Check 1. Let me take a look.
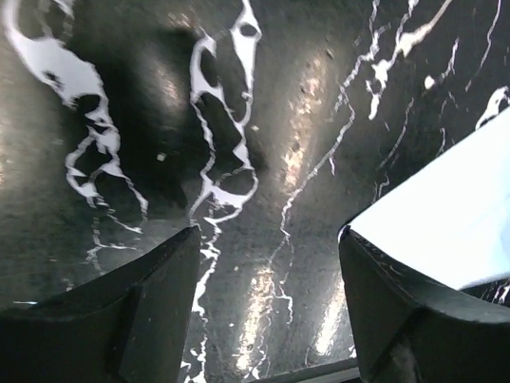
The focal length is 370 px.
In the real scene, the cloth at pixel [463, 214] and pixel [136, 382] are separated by 22.7cm, point to point.
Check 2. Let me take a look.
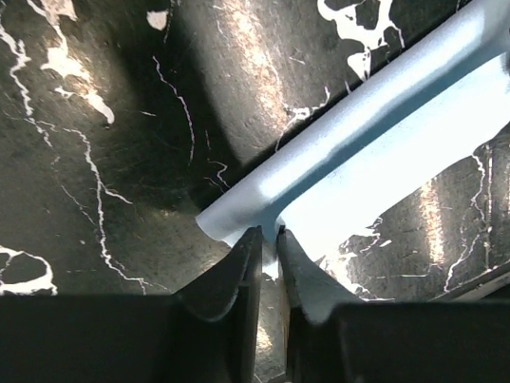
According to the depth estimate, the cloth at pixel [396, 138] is 14.4cm from the camera.
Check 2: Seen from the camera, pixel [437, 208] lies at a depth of 18.0cm.
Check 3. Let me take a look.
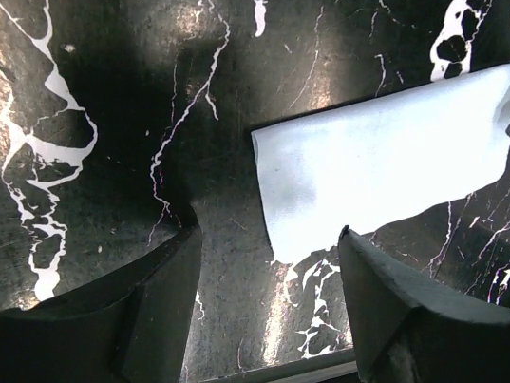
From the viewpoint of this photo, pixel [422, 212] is 19.7cm away.
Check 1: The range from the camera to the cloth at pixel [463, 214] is 23.7cm.
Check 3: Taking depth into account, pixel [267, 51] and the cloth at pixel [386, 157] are 7.7cm apart.
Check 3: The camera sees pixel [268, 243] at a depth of 17.0cm.
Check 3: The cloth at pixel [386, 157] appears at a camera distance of 16.9cm.
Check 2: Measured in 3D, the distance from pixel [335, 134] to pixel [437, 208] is 8.0cm.
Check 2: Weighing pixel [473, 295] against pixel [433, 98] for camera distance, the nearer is pixel [433, 98].
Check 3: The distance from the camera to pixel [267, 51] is 13.0cm.
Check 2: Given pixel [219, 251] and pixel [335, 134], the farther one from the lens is pixel [219, 251].
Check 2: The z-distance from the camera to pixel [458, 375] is 2.9cm.
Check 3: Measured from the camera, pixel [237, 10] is 12.0cm away.
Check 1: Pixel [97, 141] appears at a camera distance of 13.3cm.
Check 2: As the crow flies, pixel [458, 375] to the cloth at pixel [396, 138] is 12.7cm.
